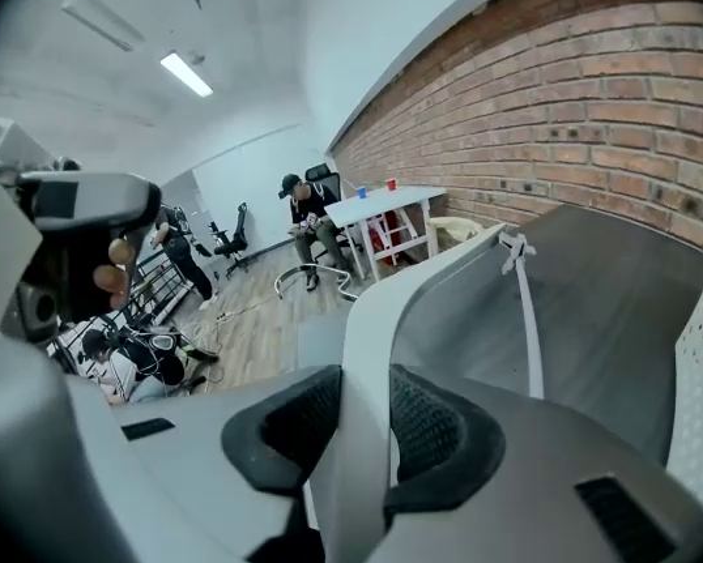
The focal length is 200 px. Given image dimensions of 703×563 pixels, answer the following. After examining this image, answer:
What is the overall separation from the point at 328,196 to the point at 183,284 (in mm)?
3402

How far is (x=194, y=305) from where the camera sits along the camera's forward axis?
110.08 inches

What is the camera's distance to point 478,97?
469 millimetres

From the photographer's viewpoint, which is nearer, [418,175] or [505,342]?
[505,342]

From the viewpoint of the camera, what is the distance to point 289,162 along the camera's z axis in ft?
10.55

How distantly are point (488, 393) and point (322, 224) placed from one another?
6.444ft

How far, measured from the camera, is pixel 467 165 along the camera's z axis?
2.339 ft

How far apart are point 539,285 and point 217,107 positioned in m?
4.64

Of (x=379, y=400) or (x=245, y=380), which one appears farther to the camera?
(x=245, y=380)

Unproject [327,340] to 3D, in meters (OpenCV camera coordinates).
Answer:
(-0.036, 0.088, 0.290)

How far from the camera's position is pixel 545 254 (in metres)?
0.27

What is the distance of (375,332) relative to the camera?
0.390 feet

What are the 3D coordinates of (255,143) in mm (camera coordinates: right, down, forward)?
(-1774, -2456, 2920)

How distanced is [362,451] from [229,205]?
167.02 inches

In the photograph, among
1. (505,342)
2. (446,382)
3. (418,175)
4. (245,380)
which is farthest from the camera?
(245,380)

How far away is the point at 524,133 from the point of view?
0.40 m

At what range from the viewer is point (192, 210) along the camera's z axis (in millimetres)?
3274
